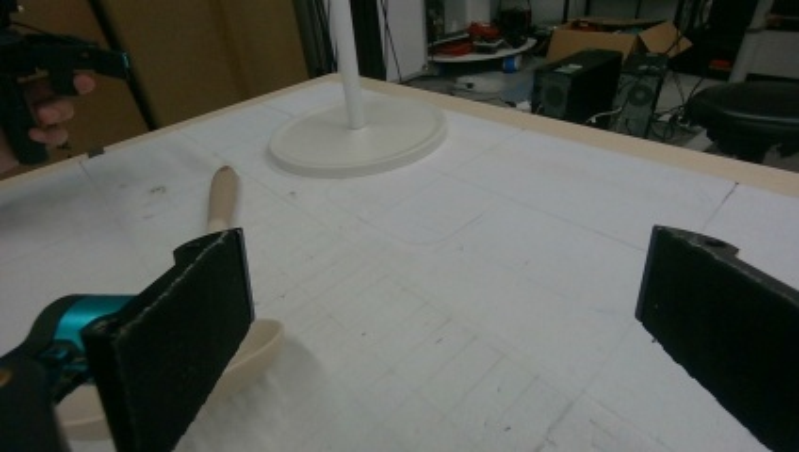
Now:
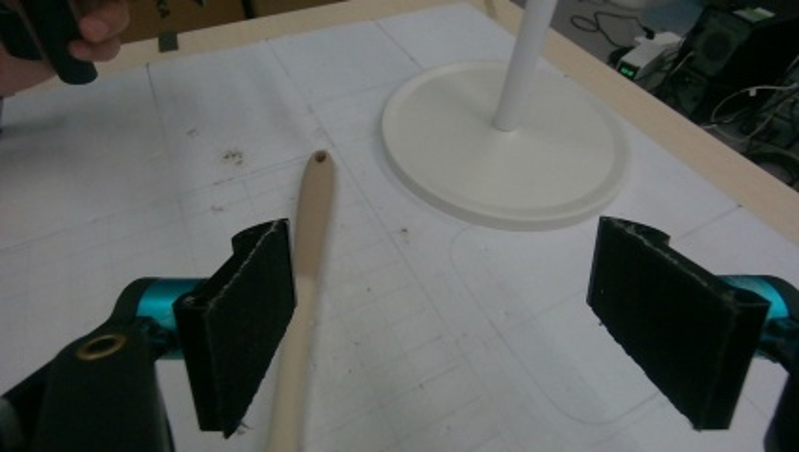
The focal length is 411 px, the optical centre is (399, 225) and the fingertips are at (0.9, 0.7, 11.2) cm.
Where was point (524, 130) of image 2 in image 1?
[372, 126]
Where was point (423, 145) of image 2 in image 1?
[300, 148]
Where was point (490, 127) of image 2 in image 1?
[348, 129]
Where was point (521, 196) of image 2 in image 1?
[372, 154]
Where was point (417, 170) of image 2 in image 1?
[297, 159]
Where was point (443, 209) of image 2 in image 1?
[319, 176]
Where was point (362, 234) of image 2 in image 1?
[261, 202]
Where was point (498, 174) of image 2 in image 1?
[355, 149]
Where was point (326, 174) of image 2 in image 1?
[230, 177]
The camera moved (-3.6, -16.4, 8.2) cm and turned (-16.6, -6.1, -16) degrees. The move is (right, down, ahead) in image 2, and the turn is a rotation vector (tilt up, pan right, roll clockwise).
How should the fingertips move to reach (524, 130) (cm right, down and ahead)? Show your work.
Match in image 1: (372, 126)
Lens distortion: small
With the camera's turn undone = (372, 126) rotated by (16.6, 6.1, 16) degrees = (465, -10)
Disparity in y = -10 − 130 = -140 px
Pixels from centre = -10 − 225 = -235 px
Depth = (focal length × move down − pixels from centre × move ahead) / disparity = (411 × (-16.4) − (-235) × 8.2) / (-140) = (-6740.4 − (-1927)) / (-140) = -4813.4 / (-140) = 34.4 cm
Right of the camera = (x − centre x) × depth / focal length = (524 − 399) × 34.4 / 411 = 10.5 cm
Down from the camera = (y − centre y) × depth / focal length = (130 − 225) × 34.4 / 411 = -8.0 cm
From the fingertips = (right, down, depth) − fingertips = (10.5, -8.0, 34.4) − (0.9, 0.7, 11.2) = (9.6, -8.7, 23.2) cm
Is that point where the fingertips would close? no
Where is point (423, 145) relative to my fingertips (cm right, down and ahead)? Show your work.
Match in image 1: (300, 148)
Lens distortion: small
With the camera's turn undone = (300, 148) rotated by (16.6, 6.1, 16) degrees = (381, -4)
Disparity in y = -4 − 145 = -149 px
Pixels from centre = -4 − 225 = -229 px
Depth = (focal length × move down − pixels from centre × move ahead) / disparity = (411 × (-16.4) − (-229) × 8.2) / (-149) = (-6740.4 − (-1877.8)) / (-149) = -4862.6 / (-149) = 32.6 cm
Right of the camera = (x − centre x) × depth / focal length = (423 − 399) × 32.6 / 411 = 1.9 cm
Down from the camera = (y − centre y) × depth / focal length = (145 − 225) × 32.6 / 411 = -6.3 cm
From the fingertips = (right, down, depth) − fingertips = (1.9, -6.3, 32.6) − (0.9, 0.7, 11.2) = (1.0, -7.0, 21.4) cm
Is that point where the fingertips would close? no
